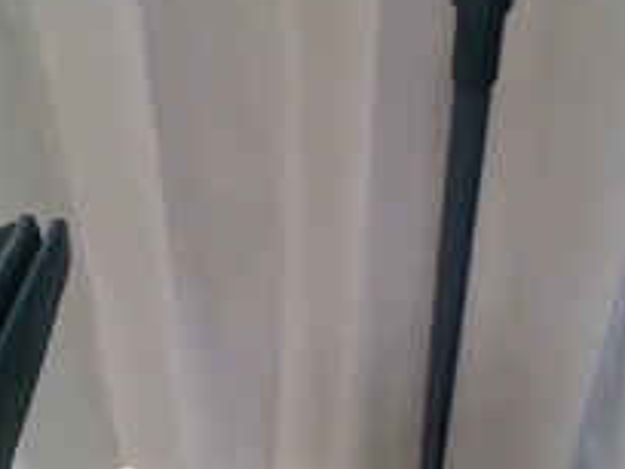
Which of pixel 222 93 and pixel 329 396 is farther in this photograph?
pixel 329 396

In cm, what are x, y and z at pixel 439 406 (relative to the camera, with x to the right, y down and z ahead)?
(9.4, 12.7, 74.3)

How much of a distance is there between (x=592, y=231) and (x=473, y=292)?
153 millimetres

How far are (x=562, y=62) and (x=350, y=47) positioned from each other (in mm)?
160

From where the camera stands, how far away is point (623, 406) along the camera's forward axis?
3.104ft

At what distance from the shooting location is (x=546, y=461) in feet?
3.365

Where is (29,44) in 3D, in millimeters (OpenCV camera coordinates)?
(-229, -154, 833)

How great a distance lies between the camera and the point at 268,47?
79.4 centimetres

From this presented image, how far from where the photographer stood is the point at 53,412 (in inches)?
44.19

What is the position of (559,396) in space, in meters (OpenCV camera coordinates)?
(0.238, 0.156, 0.960)

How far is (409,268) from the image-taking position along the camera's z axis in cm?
90.6

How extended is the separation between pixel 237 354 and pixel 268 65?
33.5 cm

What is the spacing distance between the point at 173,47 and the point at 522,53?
0.869ft

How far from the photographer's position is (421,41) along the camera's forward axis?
2.472ft

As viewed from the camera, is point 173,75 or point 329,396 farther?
point 329,396

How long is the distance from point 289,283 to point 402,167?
19.5 cm

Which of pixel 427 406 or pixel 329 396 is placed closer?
pixel 427 406

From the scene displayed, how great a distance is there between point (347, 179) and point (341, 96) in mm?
74

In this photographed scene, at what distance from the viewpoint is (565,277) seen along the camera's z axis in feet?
2.862

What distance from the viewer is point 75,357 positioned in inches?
42.37

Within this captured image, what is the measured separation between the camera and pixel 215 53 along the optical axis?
2.580 feet
